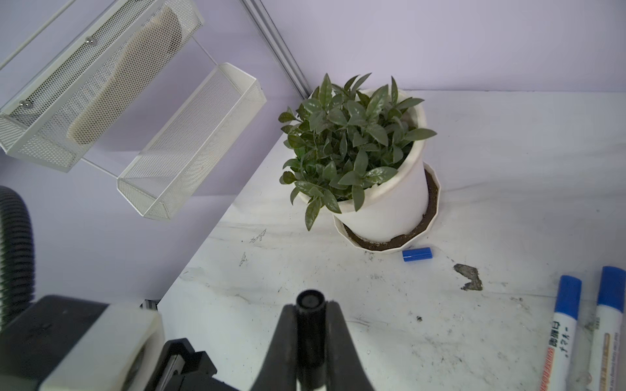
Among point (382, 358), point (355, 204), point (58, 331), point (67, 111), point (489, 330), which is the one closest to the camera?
point (58, 331)

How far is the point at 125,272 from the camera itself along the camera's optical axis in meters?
0.541

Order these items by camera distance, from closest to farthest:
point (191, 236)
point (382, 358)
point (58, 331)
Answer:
point (58, 331) → point (382, 358) → point (191, 236)

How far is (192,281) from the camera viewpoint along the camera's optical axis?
20.74 inches

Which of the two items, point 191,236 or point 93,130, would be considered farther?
point 191,236

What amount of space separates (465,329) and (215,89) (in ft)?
1.959

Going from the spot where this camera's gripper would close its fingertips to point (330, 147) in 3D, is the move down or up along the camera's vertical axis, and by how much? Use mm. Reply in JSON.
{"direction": "up", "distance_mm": 90}

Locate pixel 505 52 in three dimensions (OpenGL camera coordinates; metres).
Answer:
(0.274, 0.178, -0.305)

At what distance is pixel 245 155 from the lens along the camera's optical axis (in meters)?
0.645

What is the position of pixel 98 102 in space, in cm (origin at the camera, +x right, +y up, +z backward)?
(-31.3, 12.0, -32.5)

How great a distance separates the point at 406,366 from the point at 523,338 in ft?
0.374

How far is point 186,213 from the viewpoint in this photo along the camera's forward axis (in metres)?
0.589

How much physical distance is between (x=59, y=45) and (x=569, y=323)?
74.6 cm

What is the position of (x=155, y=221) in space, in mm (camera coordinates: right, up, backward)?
(-385, -76, -547)

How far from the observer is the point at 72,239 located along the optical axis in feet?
1.507

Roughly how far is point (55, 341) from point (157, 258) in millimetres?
604

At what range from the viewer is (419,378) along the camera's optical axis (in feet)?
0.763

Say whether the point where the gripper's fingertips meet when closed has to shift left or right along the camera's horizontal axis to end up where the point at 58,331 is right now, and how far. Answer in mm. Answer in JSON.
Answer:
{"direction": "left", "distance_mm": 88}

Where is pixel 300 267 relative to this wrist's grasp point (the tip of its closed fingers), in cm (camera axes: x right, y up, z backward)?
(-1.5, -7.6, -28.9)

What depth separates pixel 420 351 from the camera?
24.3 centimetres

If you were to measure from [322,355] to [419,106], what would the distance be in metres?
0.227

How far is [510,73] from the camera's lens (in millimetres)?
320

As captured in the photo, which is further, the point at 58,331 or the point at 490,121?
the point at 490,121

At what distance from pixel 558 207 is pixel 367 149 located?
229 mm

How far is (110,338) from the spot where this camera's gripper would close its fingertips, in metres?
0.074

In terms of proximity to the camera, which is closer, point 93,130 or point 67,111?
point 67,111

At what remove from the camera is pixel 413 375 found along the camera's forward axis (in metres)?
0.236
